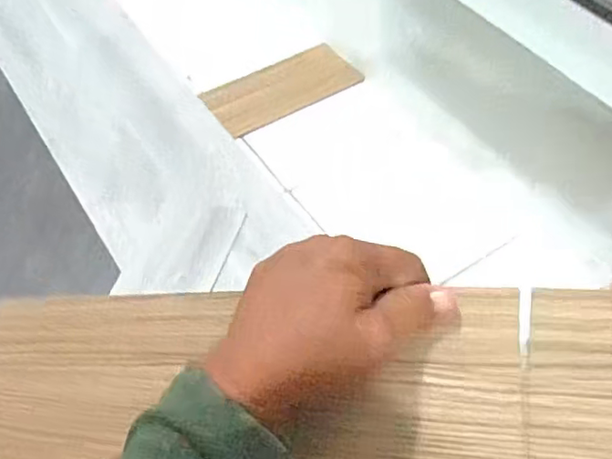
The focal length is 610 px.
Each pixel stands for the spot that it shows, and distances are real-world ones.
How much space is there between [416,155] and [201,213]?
402 mm

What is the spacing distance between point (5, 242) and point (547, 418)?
0.95 m

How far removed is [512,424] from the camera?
0.970 feet

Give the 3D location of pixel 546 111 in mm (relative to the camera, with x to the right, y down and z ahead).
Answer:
(358, -175, 908)

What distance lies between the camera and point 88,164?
3.646 ft

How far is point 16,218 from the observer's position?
3.427ft

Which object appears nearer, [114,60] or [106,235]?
[106,235]

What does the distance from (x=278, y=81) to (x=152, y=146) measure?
0.29 m

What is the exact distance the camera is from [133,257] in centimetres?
98.1

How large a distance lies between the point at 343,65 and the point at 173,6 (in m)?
0.43

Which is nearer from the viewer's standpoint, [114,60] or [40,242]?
[40,242]

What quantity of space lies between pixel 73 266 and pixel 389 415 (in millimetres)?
795

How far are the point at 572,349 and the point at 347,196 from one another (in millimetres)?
791

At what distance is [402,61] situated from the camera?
1.13m

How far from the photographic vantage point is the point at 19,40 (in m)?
1.33

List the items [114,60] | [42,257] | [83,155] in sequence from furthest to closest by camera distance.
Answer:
[114,60] > [83,155] > [42,257]

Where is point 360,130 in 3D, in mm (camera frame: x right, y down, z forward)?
(104, -188, 1162)

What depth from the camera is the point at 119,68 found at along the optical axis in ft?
4.14

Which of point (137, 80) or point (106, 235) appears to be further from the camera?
point (137, 80)

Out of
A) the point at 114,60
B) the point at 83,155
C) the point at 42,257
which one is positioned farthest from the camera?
the point at 114,60

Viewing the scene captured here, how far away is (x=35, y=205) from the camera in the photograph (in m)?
1.06

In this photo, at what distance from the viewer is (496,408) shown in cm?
29.9

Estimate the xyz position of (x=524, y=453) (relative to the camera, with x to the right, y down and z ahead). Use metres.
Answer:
(0.105, 0.107, 0.291)
